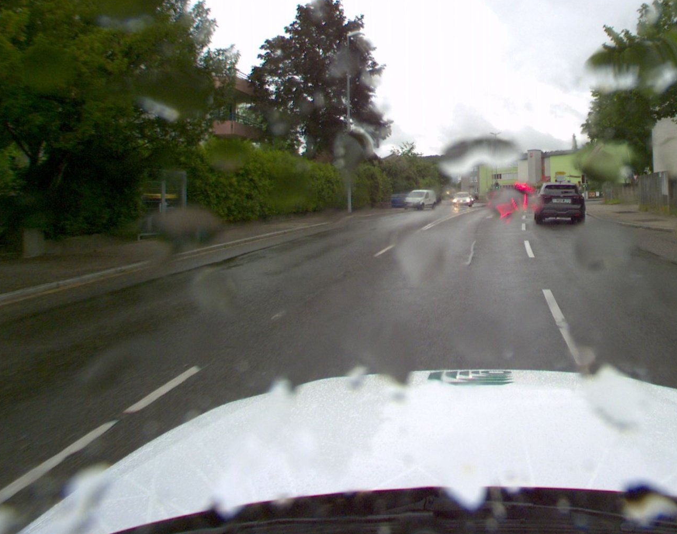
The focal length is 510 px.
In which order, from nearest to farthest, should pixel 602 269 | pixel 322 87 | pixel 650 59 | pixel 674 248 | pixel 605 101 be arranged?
pixel 602 269 < pixel 674 248 < pixel 650 59 < pixel 322 87 < pixel 605 101

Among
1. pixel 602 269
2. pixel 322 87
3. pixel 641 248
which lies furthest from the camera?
pixel 322 87

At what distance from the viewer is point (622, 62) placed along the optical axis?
2181 centimetres

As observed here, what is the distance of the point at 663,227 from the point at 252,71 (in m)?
27.5

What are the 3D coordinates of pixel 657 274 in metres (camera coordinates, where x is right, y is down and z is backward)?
(4.97, 0.21, -7.28)

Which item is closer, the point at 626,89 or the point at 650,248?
the point at 650,248

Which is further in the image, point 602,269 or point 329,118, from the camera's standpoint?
point 329,118

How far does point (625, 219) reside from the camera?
677 inches

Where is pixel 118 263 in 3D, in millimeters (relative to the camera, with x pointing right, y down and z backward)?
(-4379, -197, -12234)

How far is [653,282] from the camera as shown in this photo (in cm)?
676

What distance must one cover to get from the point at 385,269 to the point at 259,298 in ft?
7.81

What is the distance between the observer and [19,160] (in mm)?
16535

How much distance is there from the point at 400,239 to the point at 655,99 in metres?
14.0

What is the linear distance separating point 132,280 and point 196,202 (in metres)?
9.27

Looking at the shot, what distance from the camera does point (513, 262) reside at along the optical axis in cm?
915

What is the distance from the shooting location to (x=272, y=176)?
2403cm

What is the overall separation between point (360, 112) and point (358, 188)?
16.8 ft

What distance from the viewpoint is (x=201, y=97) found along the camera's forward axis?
13105 mm

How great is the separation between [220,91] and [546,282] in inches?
402

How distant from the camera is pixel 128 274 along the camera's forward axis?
11.4 m

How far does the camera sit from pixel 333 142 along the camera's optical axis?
1284 inches

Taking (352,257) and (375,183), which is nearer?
(352,257)

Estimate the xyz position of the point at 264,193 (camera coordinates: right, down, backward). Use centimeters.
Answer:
(-300, -324, -2334)
